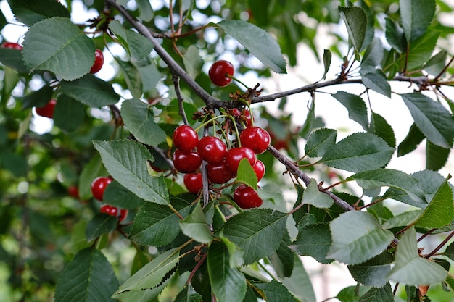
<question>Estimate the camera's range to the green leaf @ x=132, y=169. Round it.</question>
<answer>Approximately 0.38 m.</answer>
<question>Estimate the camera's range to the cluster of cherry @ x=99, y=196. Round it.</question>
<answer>Approximately 0.55 m.</answer>
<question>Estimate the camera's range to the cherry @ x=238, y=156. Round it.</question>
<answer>Approximately 0.39 m.</answer>
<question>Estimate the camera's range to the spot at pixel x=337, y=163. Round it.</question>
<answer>Approximately 0.42 m.</answer>
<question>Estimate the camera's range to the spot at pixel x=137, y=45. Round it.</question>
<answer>Approximately 0.45 m.</answer>
